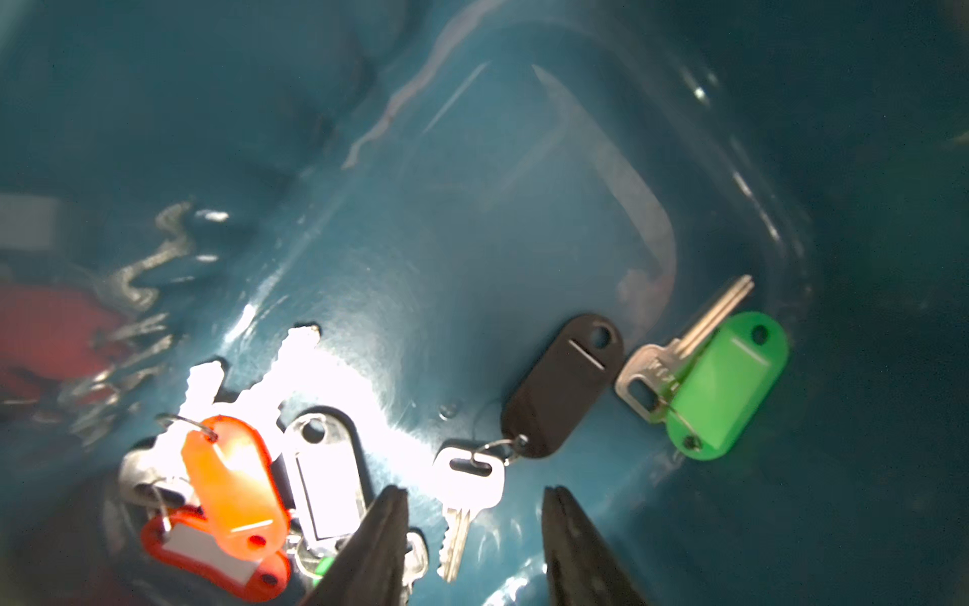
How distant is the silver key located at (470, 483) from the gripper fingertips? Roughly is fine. 2 cm.
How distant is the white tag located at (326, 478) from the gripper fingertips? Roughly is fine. 5 cm.
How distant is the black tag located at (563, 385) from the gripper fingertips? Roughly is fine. 4 cm.
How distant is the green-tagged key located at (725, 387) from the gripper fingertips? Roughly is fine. 8 cm.
